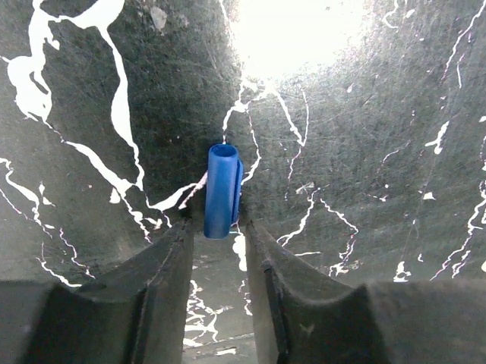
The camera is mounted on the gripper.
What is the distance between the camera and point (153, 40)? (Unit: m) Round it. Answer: 0.10 m
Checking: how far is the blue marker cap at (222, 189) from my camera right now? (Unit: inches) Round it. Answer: 5 in
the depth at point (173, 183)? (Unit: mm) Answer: 133 mm
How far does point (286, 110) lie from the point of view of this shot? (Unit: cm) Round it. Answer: 12 cm
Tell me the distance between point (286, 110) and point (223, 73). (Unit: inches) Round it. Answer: 1 in
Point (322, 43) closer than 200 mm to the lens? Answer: yes
